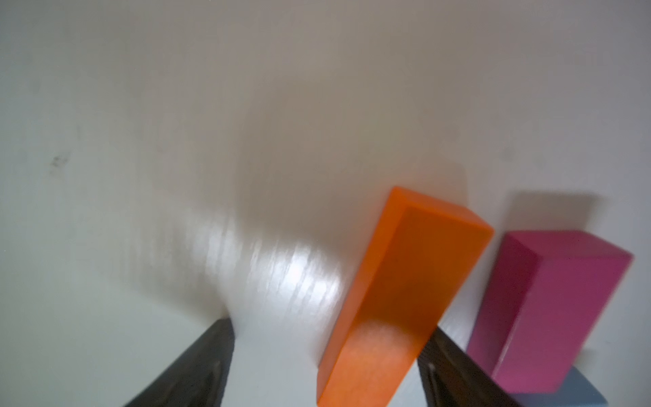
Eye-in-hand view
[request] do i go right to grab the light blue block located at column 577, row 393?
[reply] yep
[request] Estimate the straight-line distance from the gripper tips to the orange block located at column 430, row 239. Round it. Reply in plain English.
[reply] Estimated at 6 centimetres.
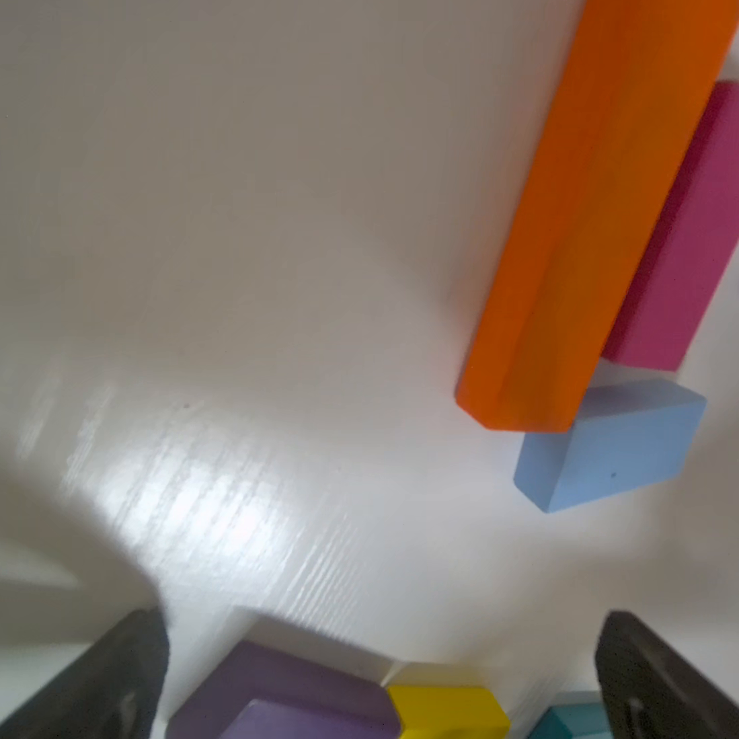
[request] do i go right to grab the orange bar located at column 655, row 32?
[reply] yep
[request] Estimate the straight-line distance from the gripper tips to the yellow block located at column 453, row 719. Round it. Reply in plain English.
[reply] Estimated at 8 centimetres.
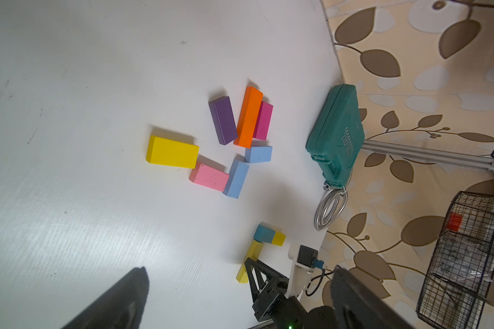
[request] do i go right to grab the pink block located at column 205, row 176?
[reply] nope
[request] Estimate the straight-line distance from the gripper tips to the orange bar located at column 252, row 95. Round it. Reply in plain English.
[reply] Estimated at 26 centimetres.
